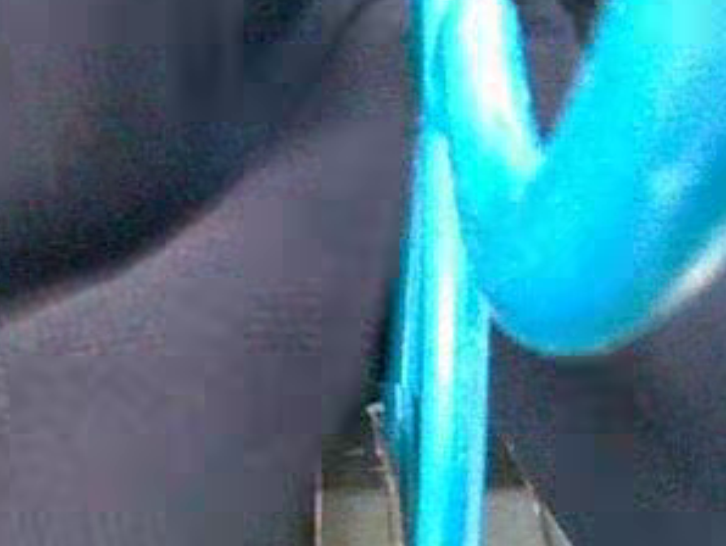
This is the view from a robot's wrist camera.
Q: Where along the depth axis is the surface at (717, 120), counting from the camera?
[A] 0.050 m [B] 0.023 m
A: A
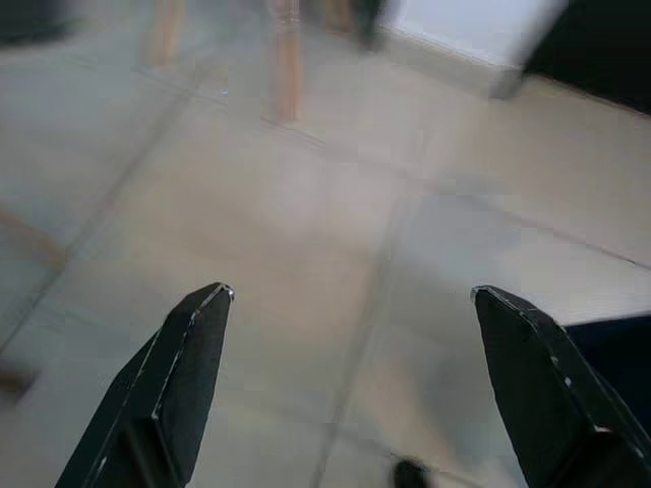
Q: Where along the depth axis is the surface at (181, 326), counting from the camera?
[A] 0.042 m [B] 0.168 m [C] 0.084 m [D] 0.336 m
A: C
